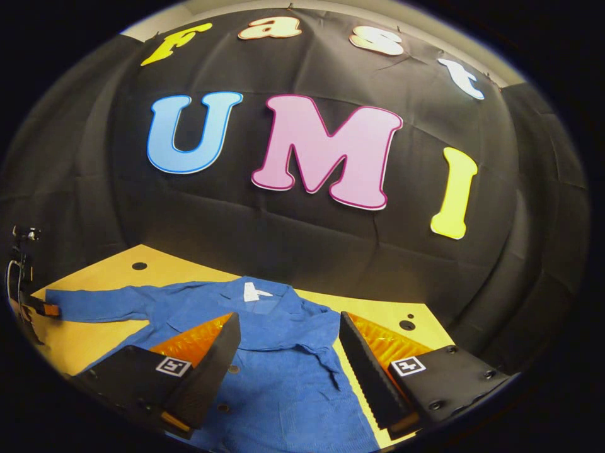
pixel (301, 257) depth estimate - 0.57 metres
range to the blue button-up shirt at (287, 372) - 0.26 metres
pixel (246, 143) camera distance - 0.49 metres
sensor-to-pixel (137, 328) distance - 0.25 metres
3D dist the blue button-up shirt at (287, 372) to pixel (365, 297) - 0.41 metres
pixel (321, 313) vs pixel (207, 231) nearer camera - pixel (321, 313)
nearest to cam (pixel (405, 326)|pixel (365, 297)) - pixel (405, 326)
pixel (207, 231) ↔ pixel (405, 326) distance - 0.68 metres
